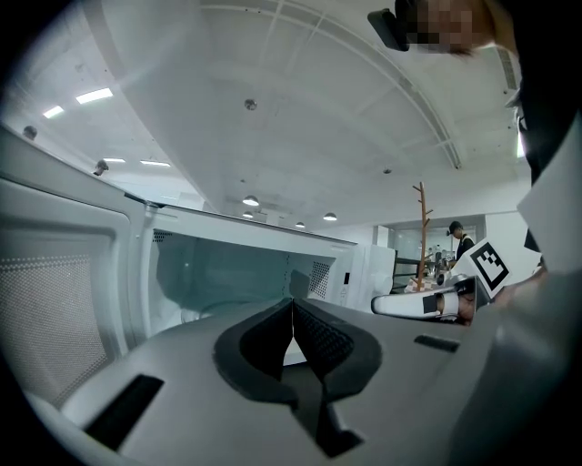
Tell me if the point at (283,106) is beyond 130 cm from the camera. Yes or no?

yes

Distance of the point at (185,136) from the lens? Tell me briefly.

Close to 177 cm.

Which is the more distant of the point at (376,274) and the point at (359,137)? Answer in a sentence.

It's the point at (359,137).

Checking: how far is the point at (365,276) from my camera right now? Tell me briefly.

Somewhere near 22 cm.

